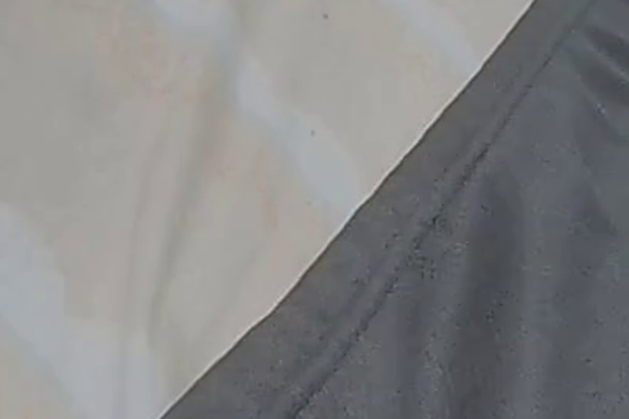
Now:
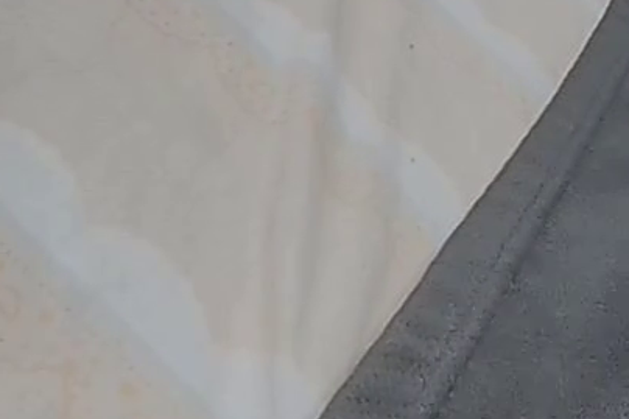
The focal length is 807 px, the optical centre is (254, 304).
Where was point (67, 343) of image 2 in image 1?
out of view
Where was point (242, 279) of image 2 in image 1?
[107, 250]
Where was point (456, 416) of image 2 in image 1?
[318, 398]
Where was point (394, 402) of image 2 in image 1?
[251, 381]
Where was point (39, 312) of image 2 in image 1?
out of view
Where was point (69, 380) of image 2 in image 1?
out of view
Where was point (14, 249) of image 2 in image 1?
out of view
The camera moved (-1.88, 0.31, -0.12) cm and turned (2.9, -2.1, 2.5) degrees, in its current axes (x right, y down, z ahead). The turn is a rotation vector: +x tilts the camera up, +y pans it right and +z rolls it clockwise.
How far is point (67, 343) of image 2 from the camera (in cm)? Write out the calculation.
Same point in image 1: out of view, so can't triangulate
Estimated depth ≈ 12.4 cm
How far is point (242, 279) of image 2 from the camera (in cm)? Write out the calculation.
Same point in image 1: (107, 250)
Lens distortion: small
Without the rotation = (107, 250) rotated by (-2.9, 2.1, -2.5) degrees = (136, 297)
Parallax in x = 136 - 242 = -106 px
Pixels from centre = 136 - 254 = -118 px
Depth = (focal length × move right - pixels from centre × move ahead) / parallax = (807 × (-1.88) - (-118) × (-0.12)) / (-106) = (-1517.16 - 14.16) / (-106) = -1531.32 / (-106) = 14.4 cm
